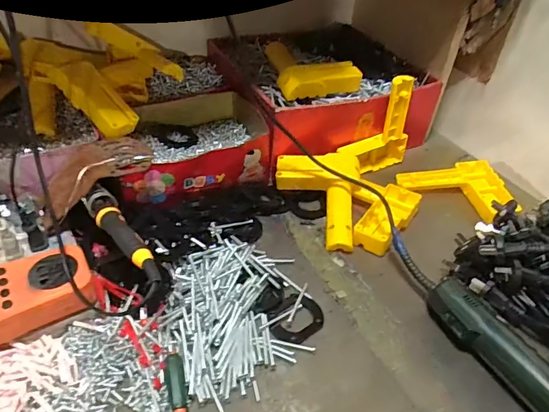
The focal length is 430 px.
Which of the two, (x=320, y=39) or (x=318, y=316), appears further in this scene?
(x=320, y=39)

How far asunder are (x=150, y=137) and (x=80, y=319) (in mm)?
289

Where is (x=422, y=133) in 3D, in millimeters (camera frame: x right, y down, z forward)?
(247, -122, 723)

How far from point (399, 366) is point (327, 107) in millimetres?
341

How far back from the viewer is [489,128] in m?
0.69

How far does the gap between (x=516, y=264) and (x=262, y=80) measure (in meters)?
0.41

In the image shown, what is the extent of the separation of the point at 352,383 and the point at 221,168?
0.975ft

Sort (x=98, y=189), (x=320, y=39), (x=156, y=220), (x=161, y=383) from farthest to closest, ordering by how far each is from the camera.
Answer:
(x=320, y=39)
(x=156, y=220)
(x=98, y=189)
(x=161, y=383)

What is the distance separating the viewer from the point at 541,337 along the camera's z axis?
0.45 m

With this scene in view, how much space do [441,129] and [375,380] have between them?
0.51 meters

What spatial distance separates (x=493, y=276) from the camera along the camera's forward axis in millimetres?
465

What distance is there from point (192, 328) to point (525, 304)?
13.52 inches

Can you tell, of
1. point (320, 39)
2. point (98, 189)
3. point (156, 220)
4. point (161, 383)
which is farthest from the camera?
point (320, 39)

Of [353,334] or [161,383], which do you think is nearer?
[161,383]

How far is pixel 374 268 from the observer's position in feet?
1.69

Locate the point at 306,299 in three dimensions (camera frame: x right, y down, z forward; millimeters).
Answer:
(34, 100, 463)

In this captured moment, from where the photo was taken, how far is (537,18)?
0.57 meters

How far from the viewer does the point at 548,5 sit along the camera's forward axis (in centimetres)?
55.1

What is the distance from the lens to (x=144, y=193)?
1.712 feet

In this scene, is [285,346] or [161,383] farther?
[285,346]

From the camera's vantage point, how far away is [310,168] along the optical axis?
0.58m

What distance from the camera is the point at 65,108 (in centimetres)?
60.5

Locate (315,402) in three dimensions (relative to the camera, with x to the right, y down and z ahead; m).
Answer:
(0.036, 0.176, 0.385)
